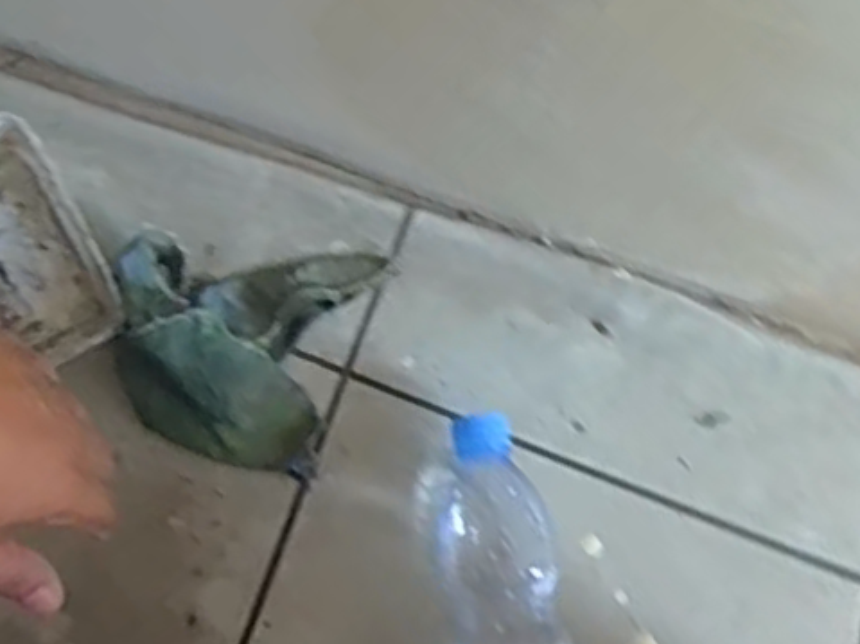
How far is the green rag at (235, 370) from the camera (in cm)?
64.4
